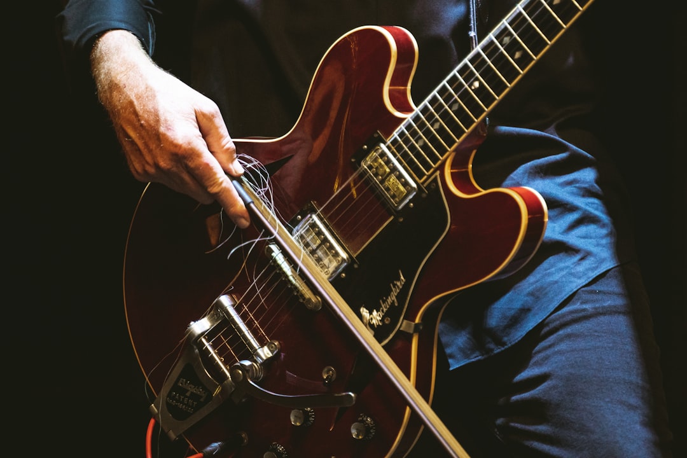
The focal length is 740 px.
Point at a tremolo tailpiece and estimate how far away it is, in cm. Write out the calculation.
Pixel: (221, 376)
Edges: (165, 380), (352, 394)
Span in pixels = √((352 − 165)² + (394 − 380)²) = 188 px
Actual span ≈ 20.5 cm
Depth = focal length × actual span ÷ span in pixels = 740 × 20.5 ÷ 188 = 80.7 cm
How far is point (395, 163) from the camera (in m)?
0.79
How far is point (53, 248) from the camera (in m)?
1.13
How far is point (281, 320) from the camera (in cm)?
79.8
